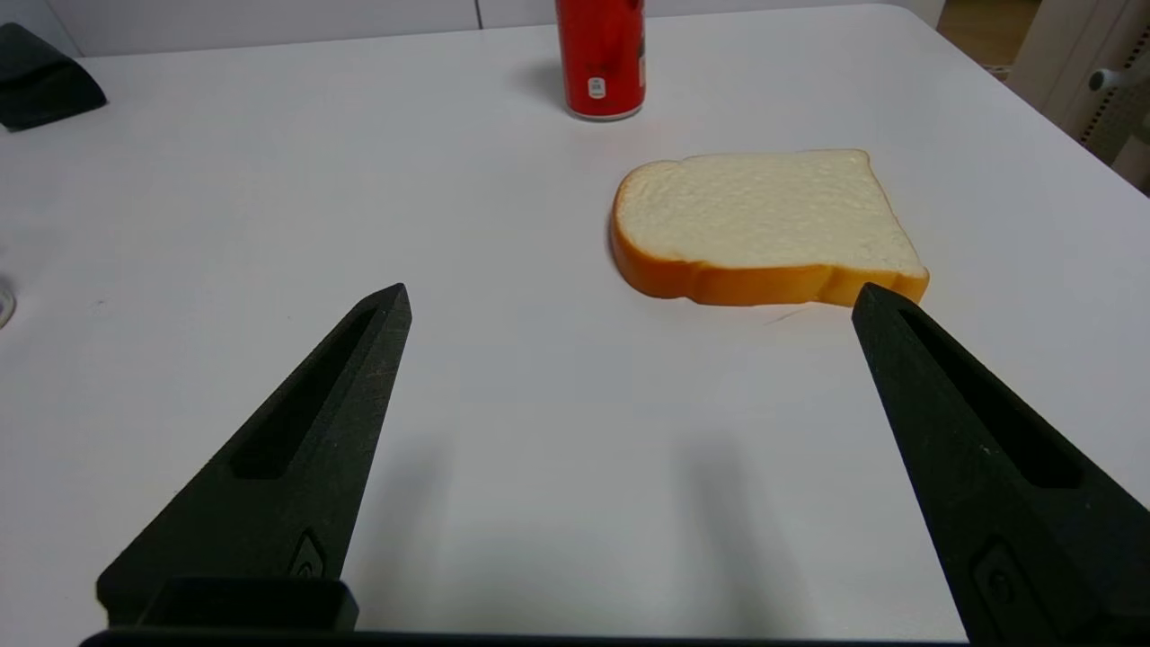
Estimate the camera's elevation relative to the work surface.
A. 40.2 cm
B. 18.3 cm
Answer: B
